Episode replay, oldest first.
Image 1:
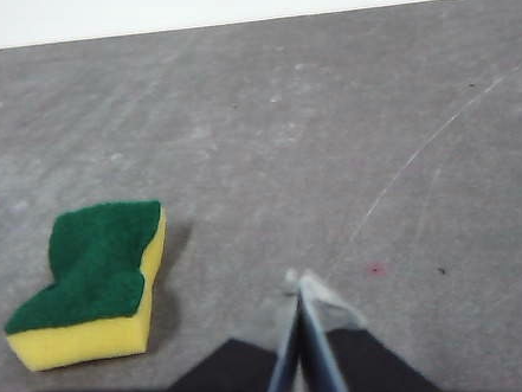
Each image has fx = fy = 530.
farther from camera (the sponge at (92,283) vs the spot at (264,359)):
the sponge at (92,283)
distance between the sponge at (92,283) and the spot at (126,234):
4 centimeters
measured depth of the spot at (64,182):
46 centimeters
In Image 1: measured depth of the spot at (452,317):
27 centimeters
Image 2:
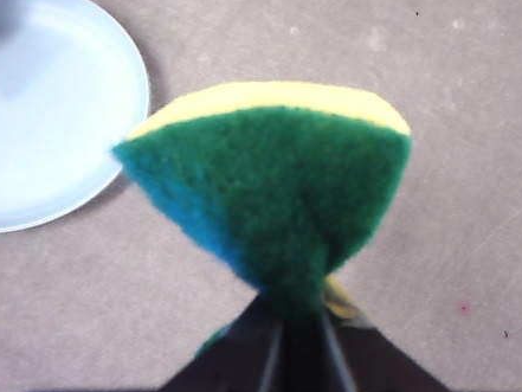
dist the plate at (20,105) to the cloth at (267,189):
36 centimeters
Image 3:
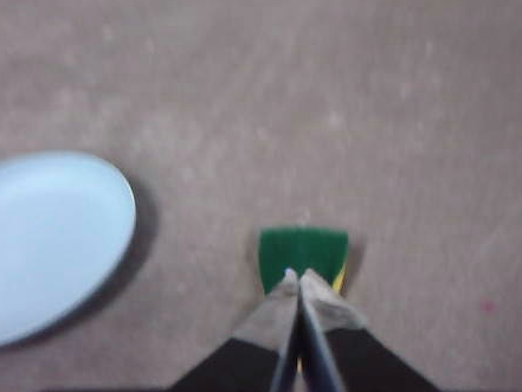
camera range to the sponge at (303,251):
39 centimeters
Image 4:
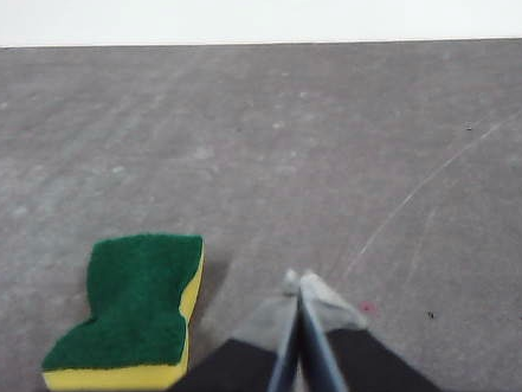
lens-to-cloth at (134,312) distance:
29 centimeters
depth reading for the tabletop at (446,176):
43 centimeters
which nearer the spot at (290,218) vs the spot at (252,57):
the spot at (290,218)
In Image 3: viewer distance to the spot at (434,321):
37 centimeters
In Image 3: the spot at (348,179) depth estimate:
48 centimeters
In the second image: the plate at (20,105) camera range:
41 centimeters
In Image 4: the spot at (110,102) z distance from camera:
63 centimeters
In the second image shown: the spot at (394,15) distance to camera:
49 centimeters
